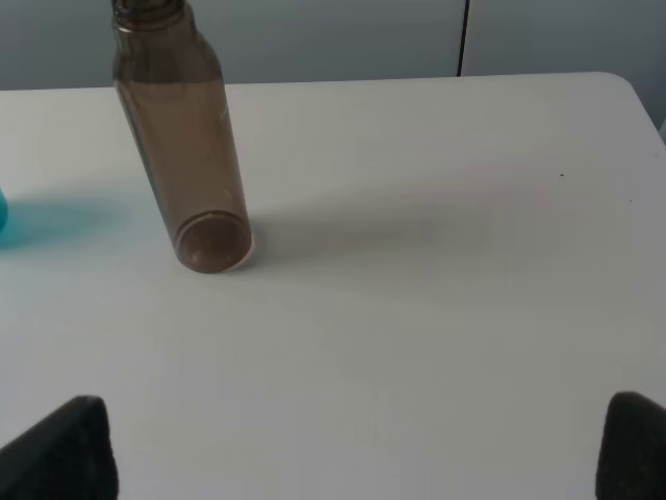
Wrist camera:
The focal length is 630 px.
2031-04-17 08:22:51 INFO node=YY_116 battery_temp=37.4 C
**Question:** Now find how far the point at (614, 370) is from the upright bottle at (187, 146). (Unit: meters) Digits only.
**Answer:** 0.311

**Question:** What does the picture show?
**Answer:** A translucent brown bottle stands on a white table, with dark gripper fingers at the bottom corners.

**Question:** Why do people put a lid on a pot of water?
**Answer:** A lid traps heat, so the water boils sooner.

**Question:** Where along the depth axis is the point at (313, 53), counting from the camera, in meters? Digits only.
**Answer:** 0.754

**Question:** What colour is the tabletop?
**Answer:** The tabletop is white.

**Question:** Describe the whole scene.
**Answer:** A see-through brown bottle stands towards the back left of a mostly empty white table, casting a soft shadow to its right. Part of a bright blue object shows at the left edge, and a grey surface is behind the table. Two dark gripper fingers reach in from the bottom corners.

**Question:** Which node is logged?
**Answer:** YY_116

